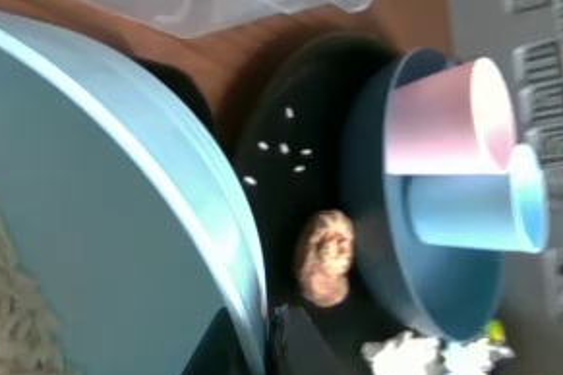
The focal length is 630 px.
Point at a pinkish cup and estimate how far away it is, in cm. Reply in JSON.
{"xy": [453, 115], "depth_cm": 38.3}
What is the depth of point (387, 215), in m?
0.354
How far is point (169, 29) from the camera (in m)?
0.306
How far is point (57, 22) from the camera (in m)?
0.261
